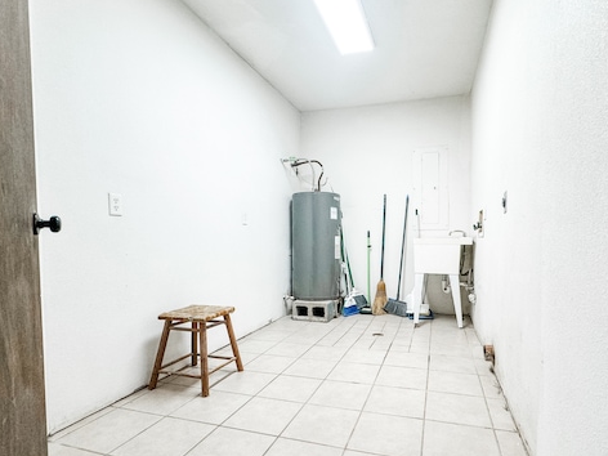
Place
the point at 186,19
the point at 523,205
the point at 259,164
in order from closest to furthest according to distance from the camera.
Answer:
1. the point at 523,205
2. the point at 186,19
3. the point at 259,164

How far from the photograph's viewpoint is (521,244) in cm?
135

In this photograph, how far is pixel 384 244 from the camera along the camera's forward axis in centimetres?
401

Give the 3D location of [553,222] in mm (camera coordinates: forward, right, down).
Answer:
(970, 808, -18)

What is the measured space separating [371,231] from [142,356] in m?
2.83

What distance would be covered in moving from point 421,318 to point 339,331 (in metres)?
1.07

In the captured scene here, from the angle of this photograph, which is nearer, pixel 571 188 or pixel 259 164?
pixel 571 188

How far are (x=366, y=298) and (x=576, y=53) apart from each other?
11.3 ft

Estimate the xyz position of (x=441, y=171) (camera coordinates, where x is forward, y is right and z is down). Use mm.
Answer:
(3806, 1662, -659)

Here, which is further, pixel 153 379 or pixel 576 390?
pixel 153 379

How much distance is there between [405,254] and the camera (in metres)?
3.94

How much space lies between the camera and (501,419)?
1.40 m

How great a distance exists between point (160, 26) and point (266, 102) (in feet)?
4.46

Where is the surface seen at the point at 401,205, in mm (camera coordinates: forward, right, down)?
(3965, 1227, -267)

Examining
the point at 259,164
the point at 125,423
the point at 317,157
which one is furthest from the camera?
the point at 317,157

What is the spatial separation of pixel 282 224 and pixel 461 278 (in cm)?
216

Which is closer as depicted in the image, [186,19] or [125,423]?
[125,423]

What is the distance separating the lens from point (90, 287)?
1783 millimetres

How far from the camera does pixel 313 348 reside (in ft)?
8.57

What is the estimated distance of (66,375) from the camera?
5.38 feet

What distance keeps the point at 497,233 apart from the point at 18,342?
220cm

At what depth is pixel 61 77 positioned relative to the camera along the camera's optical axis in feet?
5.67

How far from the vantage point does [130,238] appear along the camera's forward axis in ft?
6.63
